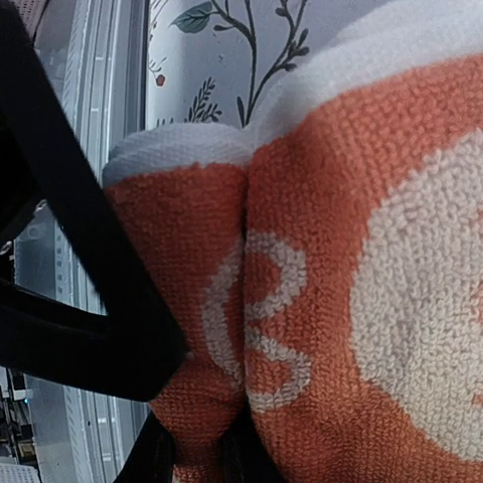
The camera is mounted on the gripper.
| the towel at <326, 246> lateral offset from the fingertips | 2 centimeters to the right |
| Wrist-cam up/down from the gripper axis toward the towel at <326, 246> | up |
| the towel at <326, 246> distance from viewpoint | 6 centimeters |
